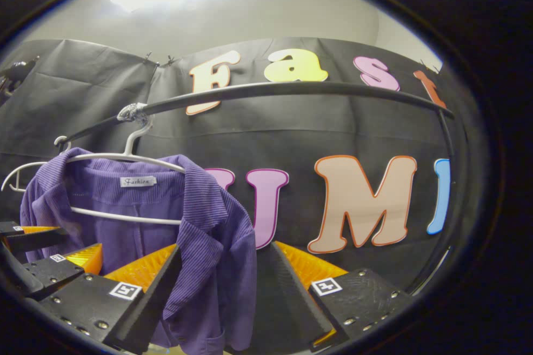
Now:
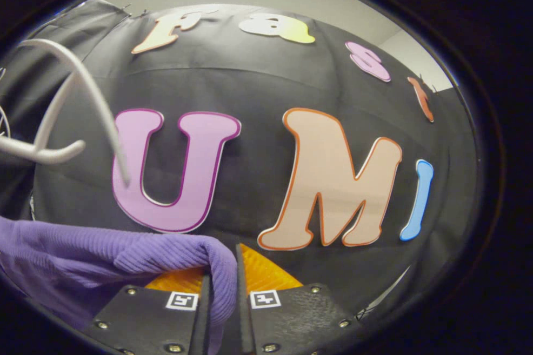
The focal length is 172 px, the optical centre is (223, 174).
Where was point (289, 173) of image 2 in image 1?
[324, 202]
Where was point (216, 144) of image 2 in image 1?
[274, 190]
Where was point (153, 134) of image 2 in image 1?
[229, 186]
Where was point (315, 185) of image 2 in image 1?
[343, 207]
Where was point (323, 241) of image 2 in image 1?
[355, 244]
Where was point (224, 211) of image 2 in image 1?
[284, 231]
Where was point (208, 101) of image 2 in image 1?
[263, 158]
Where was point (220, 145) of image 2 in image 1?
[277, 191]
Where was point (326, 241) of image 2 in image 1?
[358, 244]
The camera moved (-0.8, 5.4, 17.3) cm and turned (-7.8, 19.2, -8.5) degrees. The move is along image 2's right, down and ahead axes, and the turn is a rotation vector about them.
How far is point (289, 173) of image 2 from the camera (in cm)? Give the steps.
Match in image 1: (324, 202)
Lens distortion: too large to triangulate
Estimated depth ≈ 29.4 cm
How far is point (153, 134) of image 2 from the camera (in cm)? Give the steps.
Match in image 1: (229, 186)
Lens distortion: too large to triangulate
Estimated depth ≈ 34.7 cm
